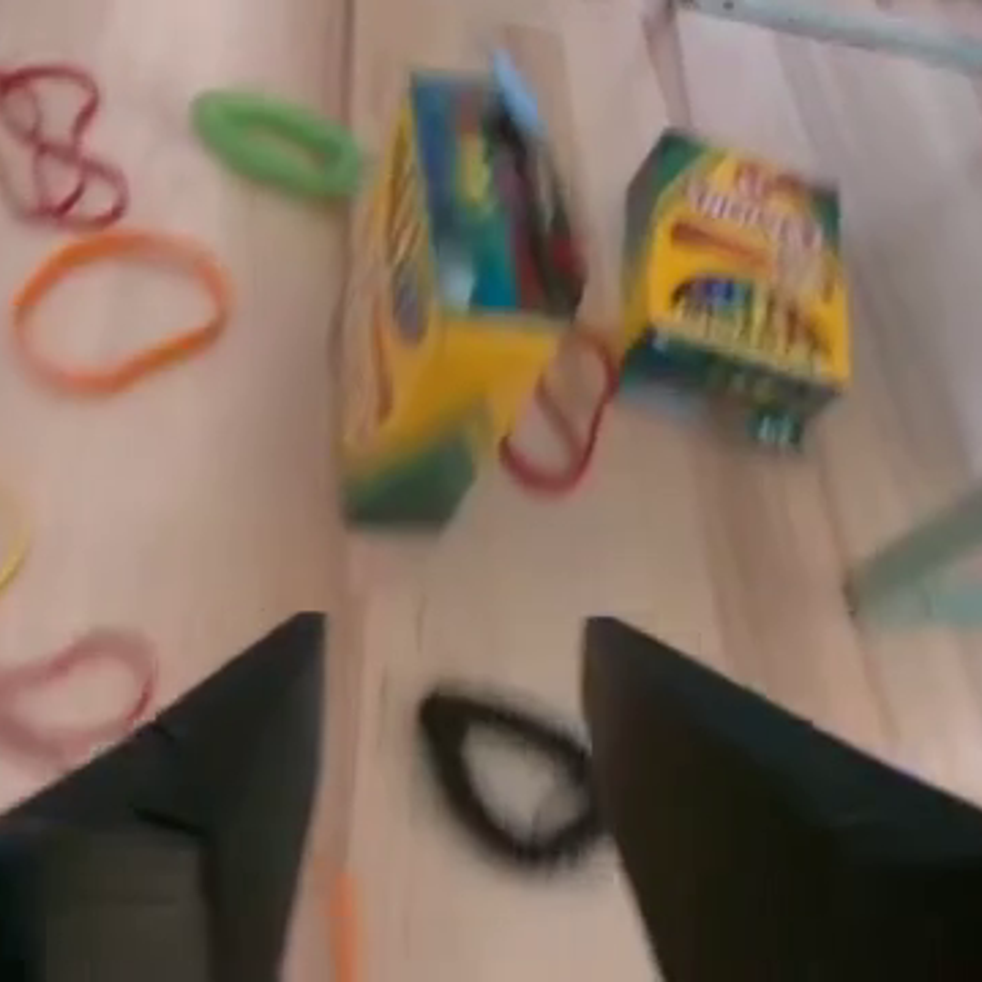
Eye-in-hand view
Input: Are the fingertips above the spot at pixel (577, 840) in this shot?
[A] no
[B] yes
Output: B
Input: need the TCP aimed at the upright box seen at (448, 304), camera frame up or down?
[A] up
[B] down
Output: A
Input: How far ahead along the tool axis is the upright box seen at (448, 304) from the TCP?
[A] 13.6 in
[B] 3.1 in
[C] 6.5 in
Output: B
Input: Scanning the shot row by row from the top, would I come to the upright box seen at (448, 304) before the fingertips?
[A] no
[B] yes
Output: B
